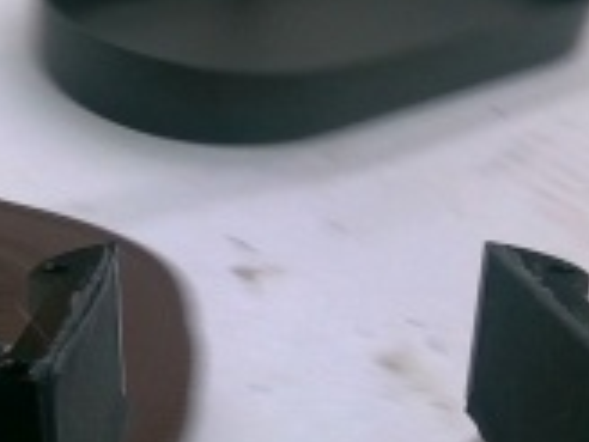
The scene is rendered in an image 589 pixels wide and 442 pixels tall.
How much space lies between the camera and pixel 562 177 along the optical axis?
30.8 centimetres

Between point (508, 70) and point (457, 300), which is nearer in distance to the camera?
point (457, 300)

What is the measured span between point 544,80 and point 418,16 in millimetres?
76

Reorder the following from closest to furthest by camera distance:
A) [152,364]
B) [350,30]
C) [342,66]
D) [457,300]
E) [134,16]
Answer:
[152,364], [457,300], [342,66], [134,16], [350,30]

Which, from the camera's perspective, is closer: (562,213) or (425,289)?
(425,289)

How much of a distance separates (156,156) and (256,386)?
0.107 metres

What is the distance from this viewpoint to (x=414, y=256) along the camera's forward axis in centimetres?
25.4

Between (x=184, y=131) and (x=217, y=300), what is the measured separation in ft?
0.270

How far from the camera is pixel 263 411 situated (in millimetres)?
193

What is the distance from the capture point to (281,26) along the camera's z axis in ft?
1.234

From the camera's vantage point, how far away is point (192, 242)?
241 millimetres

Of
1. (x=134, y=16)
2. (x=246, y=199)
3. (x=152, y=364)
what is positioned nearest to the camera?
(x=152, y=364)

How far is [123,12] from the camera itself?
0.358 m

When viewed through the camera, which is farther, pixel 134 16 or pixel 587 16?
pixel 587 16

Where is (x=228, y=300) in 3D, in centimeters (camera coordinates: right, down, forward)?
(-1.9, 2.3, 22.3)

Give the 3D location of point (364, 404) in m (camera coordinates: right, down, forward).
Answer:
(0.018, 0.048, 0.201)

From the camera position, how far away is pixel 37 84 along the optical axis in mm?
300

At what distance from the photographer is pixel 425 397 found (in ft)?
0.678

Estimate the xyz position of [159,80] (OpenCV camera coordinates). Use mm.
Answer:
(-47, -48, 271)

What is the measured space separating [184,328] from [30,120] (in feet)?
0.464

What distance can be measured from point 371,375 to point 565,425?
123mm

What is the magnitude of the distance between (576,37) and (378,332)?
0.766 feet

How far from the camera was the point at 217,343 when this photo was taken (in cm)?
20.9
